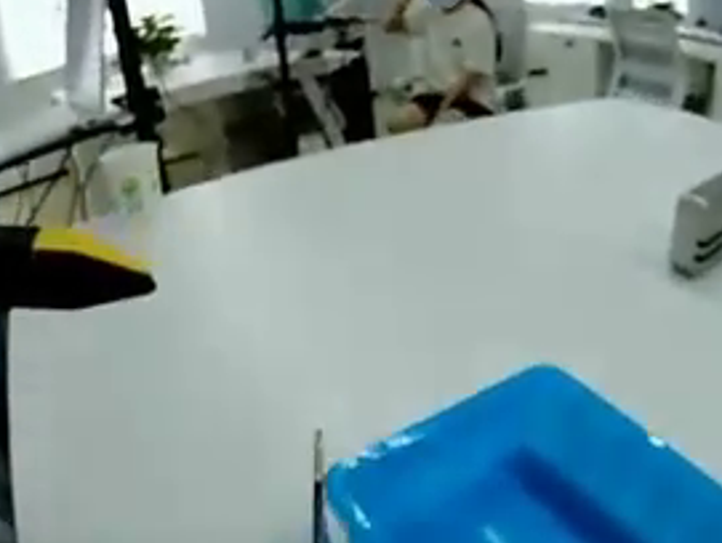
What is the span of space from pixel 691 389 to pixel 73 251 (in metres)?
0.331

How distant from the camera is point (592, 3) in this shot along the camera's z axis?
16.746ft

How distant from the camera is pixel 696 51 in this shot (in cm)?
235.9

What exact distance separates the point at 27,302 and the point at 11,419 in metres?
0.192

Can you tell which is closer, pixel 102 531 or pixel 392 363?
pixel 102 531

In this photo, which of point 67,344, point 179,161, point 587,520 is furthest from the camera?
point 179,161

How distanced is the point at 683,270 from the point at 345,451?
0.321 meters

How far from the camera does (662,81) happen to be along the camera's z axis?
248.6cm

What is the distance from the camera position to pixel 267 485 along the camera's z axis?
0.855ft

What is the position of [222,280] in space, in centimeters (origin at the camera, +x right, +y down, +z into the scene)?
(-11.7, 0.7, 46.4)

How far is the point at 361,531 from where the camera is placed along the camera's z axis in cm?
18.0

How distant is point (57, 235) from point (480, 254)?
0.354 metres

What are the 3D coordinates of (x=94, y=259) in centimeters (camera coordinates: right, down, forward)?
(-9.4, -0.5, 18.4)

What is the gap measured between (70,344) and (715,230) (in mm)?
524

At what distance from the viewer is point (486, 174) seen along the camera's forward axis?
2.156 ft

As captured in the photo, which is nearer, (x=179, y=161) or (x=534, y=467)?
(x=534, y=467)

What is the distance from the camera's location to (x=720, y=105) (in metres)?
2.224

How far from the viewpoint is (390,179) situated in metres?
0.663

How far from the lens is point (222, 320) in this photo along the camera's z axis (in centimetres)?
40.6

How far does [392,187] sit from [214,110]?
2.352m

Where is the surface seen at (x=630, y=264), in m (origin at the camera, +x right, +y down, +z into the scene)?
(0.226, -0.009, 0.433)

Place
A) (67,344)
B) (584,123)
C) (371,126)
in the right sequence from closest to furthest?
(67,344)
(584,123)
(371,126)

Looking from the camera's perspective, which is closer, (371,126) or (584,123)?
(584,123)
